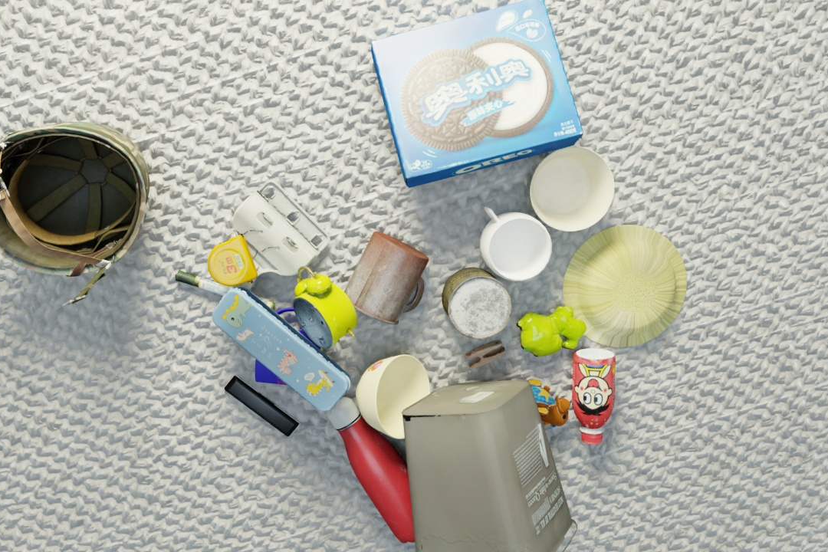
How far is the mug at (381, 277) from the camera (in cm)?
99.3
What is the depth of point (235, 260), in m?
0.932
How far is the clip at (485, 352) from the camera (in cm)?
104.4
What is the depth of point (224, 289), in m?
1.006
